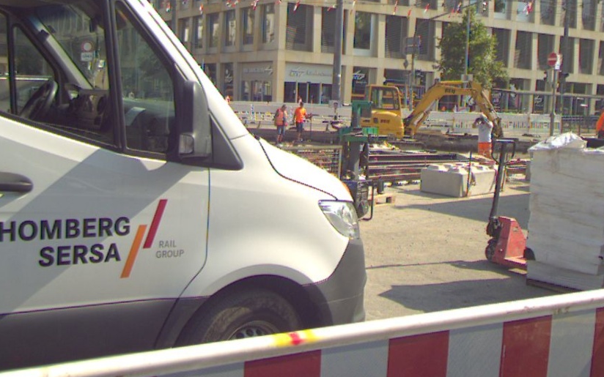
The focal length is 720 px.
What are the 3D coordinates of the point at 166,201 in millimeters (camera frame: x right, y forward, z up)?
(-570, 3004, -49)

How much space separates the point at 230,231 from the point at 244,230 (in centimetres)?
8

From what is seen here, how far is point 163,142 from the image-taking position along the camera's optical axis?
9.83ft

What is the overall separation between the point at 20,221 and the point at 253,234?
1006mm

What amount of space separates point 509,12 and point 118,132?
197 feet

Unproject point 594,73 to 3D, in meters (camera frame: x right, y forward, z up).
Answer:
(26.06, 65.18, 9.97)

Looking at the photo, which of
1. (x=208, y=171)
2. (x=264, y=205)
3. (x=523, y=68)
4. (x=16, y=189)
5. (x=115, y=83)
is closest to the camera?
(x=16, y=189)

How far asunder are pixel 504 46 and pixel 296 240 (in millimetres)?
58779

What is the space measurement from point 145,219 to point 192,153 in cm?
33

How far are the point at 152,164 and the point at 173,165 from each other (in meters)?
0.09

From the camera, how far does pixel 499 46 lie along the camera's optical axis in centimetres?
5863

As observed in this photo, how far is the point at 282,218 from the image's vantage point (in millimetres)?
3378

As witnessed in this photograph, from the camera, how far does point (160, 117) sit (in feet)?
9.68

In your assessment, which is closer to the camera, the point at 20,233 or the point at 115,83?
the point at 20,233

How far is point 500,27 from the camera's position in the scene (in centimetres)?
5834

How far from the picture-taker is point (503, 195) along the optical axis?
12391 millimetres

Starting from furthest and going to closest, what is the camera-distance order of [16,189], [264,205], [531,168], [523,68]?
[523,68] → [531,168] → [264,205] → [16,189]

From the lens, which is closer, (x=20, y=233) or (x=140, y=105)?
(x=20, y=233)

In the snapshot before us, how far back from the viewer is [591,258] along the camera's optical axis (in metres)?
6.16

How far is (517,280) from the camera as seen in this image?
22.1 feet

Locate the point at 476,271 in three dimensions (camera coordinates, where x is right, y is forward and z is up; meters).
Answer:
(1.66, 7.07, -0.75)

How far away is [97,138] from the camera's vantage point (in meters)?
2.85

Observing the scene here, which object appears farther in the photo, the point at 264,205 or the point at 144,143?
the point at 264,205
